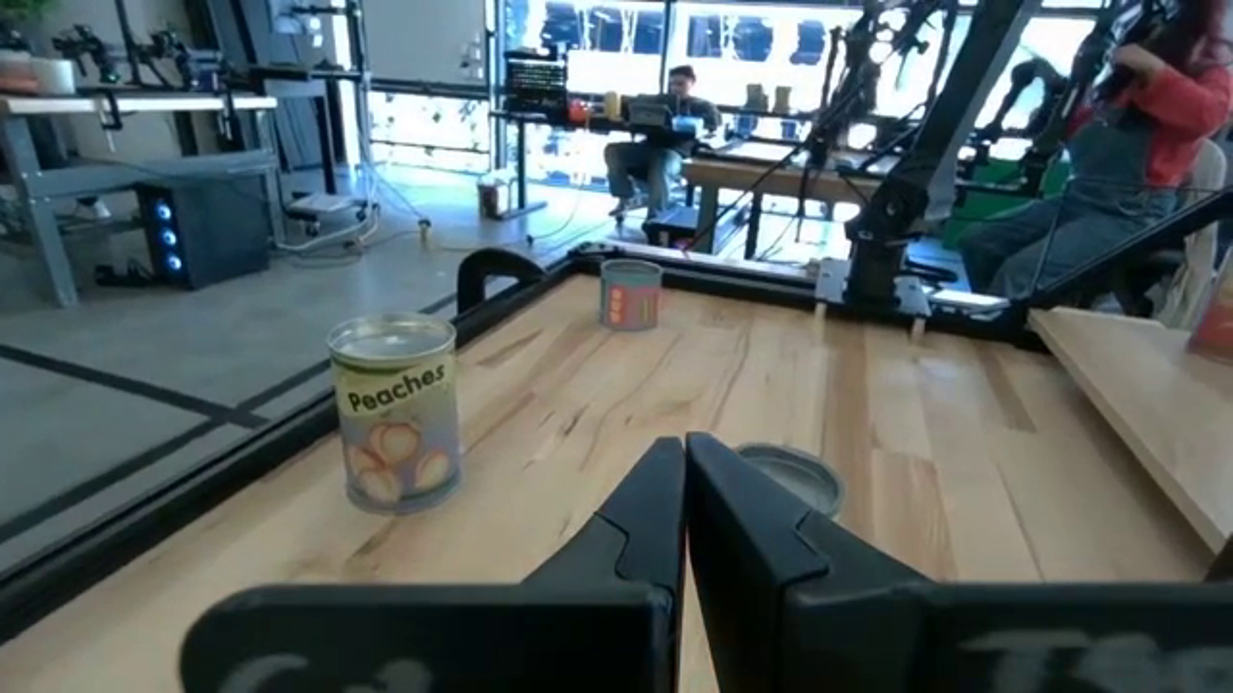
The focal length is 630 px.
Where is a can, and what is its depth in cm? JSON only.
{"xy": [392, 349], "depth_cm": 33.6}
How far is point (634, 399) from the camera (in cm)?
51.2
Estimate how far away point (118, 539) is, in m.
0.311
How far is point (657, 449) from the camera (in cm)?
10.0
